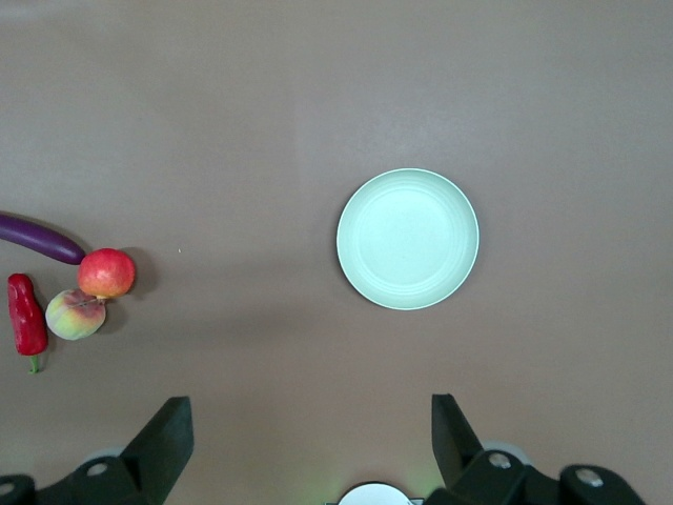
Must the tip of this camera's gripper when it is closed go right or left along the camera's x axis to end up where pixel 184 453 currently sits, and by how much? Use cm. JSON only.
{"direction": "left", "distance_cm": 4.4}

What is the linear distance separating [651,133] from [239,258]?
69.5 centimetres

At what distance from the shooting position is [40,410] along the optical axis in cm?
71.7

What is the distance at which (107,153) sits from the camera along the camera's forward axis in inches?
25.65

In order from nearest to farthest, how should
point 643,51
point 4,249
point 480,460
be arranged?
point 480,460 → point 643,51 → point 4,249

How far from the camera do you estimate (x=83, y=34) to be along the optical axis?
2.047ft

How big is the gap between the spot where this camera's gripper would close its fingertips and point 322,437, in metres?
0.621

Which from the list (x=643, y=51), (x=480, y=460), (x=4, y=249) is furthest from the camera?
(x=4, y=249)

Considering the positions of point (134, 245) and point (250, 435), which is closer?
point (134, 245)

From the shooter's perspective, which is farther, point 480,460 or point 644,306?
point 644,306

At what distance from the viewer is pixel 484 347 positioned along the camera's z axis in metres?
0.698

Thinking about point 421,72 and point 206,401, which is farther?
point 206,401

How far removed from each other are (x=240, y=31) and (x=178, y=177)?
0.247 meters

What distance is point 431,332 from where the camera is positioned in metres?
0.695

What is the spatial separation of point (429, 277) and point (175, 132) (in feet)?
1.552

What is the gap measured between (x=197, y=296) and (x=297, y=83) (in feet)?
1.258

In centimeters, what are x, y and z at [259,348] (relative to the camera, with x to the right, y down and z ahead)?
(-13.8, 16.3, 70.0)

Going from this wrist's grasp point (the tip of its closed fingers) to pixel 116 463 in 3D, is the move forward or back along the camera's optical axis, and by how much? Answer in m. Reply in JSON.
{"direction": "back", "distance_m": 0.057}

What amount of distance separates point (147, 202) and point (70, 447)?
1.544 feet

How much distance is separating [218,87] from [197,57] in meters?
0.055

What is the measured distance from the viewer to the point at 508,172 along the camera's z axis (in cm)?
65.5

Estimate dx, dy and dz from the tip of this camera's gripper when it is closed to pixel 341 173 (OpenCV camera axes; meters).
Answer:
(0.014, -0.190, 0.492)

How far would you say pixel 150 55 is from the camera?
629 millimetres

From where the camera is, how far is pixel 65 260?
654mm

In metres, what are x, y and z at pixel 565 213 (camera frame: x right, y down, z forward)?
(0.371, -0.068, 0.664)

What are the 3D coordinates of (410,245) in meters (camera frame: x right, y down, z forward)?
(0.117, -0.014, 0.666)

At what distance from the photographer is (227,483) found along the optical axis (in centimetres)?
73.8
